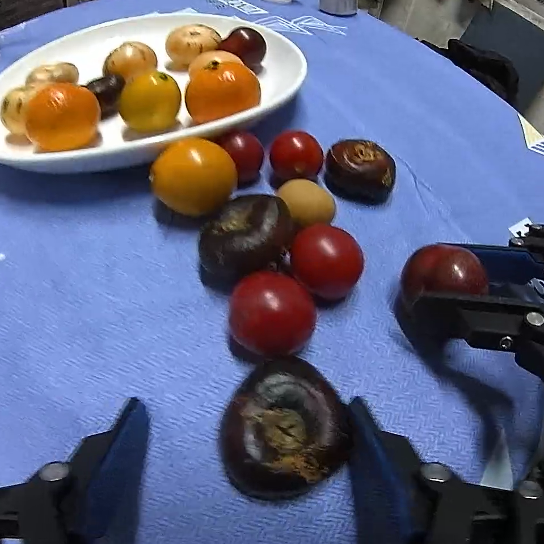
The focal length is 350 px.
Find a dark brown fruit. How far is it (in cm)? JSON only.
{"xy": [285, 424], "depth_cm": 10.4}
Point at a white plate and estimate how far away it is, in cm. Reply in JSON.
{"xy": [86, 47], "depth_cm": 24.0}
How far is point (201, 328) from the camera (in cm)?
14.0
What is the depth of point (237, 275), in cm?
13.5
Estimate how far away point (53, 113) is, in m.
0.146
